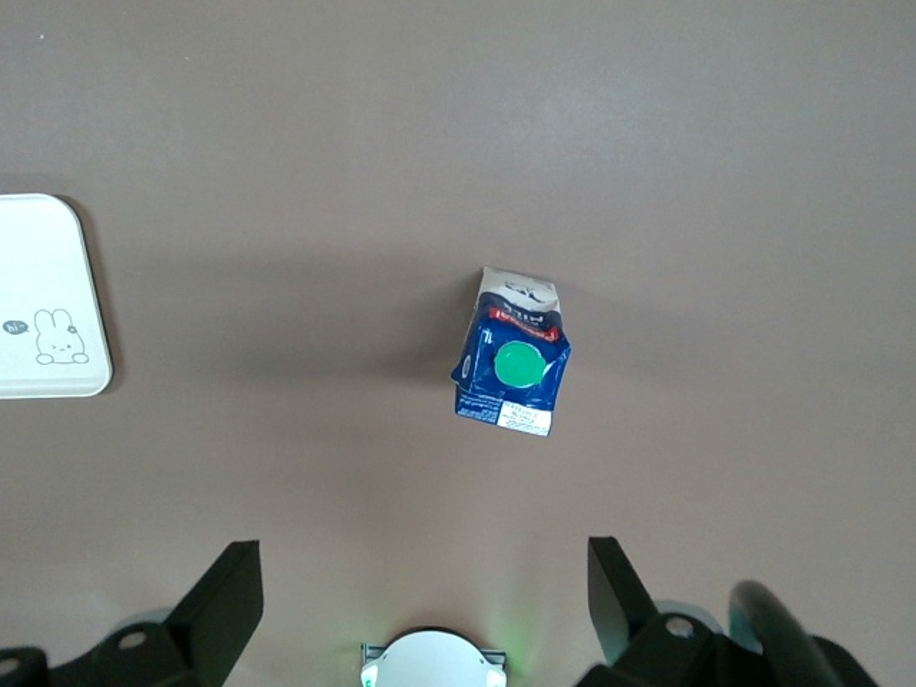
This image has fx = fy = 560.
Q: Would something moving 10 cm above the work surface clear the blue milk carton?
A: No.
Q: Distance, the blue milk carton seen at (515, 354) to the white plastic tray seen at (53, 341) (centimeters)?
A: I get 53.5 cm.
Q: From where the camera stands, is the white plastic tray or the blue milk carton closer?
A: Closer: the blue milk carton
